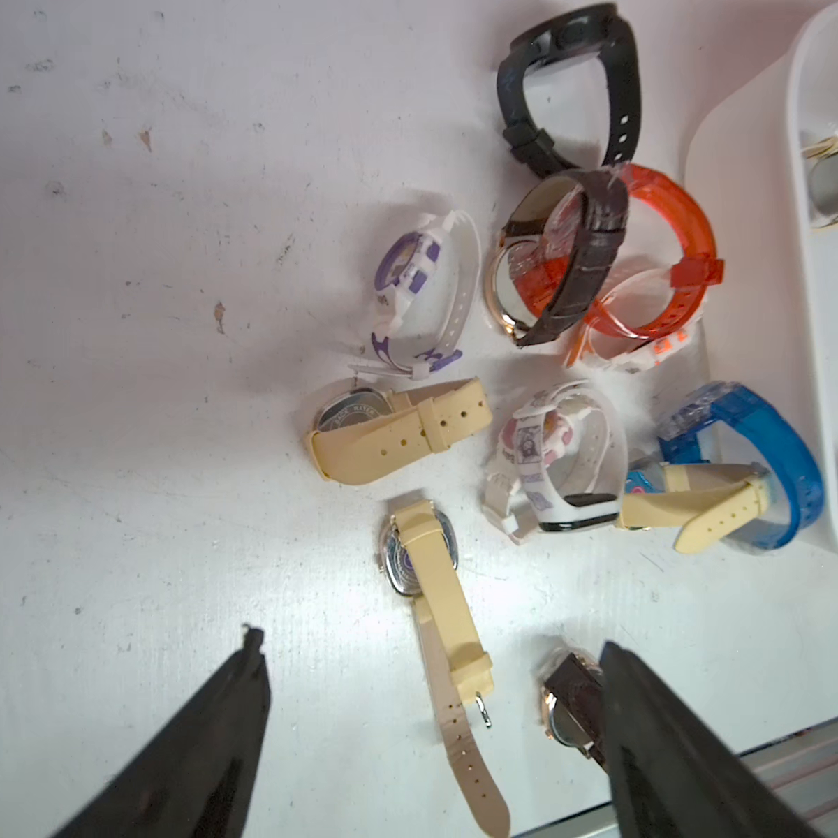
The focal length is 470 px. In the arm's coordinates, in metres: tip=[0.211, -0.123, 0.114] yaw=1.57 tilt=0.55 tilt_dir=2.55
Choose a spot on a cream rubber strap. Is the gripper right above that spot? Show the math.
Cream rubber strap: at (438, 414)
Going straight down, the gripper lands at: (344, 534)
Error right in the image ≈ 0.020 m
Error up in the image ≈ 0.049 m
Image right, in the arm's axes = (cos(yaw), sin(yaw)) = (cos(1.57), sin(1.57)) = (0.001, 1.000)
Image up, in the arm's axes = (-sin(yaw), cos(yaw)) = (-1.000, 0.001)
Move = error right × image right + error up × image up = 0.020 × (0.001, 1.000) + 0.049 × (-1.000, 0.001) = (-0.049, 0.020) m
Target = tip + move = (0.211, -0.123) + (-0.049, 0.020) = (0.162, -0.103) m
Distance to move = √((-0.049)² + 0.020²) = 0.053 m
Lined up (within 0.02 m)? 0.053 ≥ 0.02, so no
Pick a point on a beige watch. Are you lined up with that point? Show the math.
Beige watch: at (420, 556)
Going straight down, the gripper lands at: (344, 534)
Error right in the image ≈ 0.027 m
Error up in the image ≈ -0.006 m
Image right, in the arm's axes = (cos(yaw), sin(yaw)) = (cos(1.57), sin(1.57)) = (0.001, 1.000)
Image up, in the arm's axes = (-sin(yaw), cos(yaw)) = (-1.000, 0.001)
Move = error right × image right + error up × image up = 0.027 × (0.001, 1.000) + (-0.006) × (-1.000, 0.001) = (0.006, 0.027) m
Target = tip + move = (0.211, -0.123) + (0.006, 0.027) = (0.217, -0.096) m
Distance to move = √(0.006² + 0.027²) = 0.028 m
Lined up (within 0.02 m)? 0.028 ≥ 0.02, so no
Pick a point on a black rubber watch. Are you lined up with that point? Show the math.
Black rubber watch: at (588, 30)
Going straight down, the gripper lands at: (344, 534)
Error right in the image ≈ 0.089 m
Error up in the image ≈ 0.189 m
Image right, in the arm's axes = (cos(yaw), sin(yaw)) = (cos(1.57), sin(1.57)) = (0.001, 1.000)
Image up, in the arm's axes = (-sin(yaw), cos(yaw)) = (-1.000, 0.001)
Move = error right × image right + error up × image up = 0.089 × (0.001, 1.000) + 0.189 × (-1.000, 0.001) = (-0.189, 0.089) m
Target = tip + move = (0.211, -0.123) + (-0.189, 0.089) = (0.022, -0.034) m
Distance to move = √((-0.189)² + 0.089²) = 0.209 m
Lined up (within 0.02 m)? 0.209 ≥ 0.02, so no
